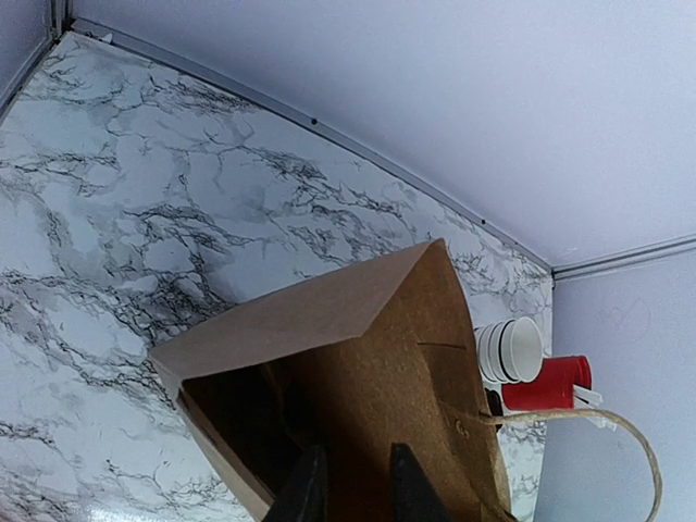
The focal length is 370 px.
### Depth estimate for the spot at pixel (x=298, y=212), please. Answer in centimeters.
47.7 centimeters.

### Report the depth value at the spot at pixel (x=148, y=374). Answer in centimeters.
33.3 centimeters.

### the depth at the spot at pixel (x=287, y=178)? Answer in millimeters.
477 millimeters.

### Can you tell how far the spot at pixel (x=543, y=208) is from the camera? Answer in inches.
25.9 inches.

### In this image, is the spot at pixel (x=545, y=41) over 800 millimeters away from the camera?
No.

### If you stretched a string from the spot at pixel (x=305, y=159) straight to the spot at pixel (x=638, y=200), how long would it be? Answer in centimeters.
62.1 centimeters.

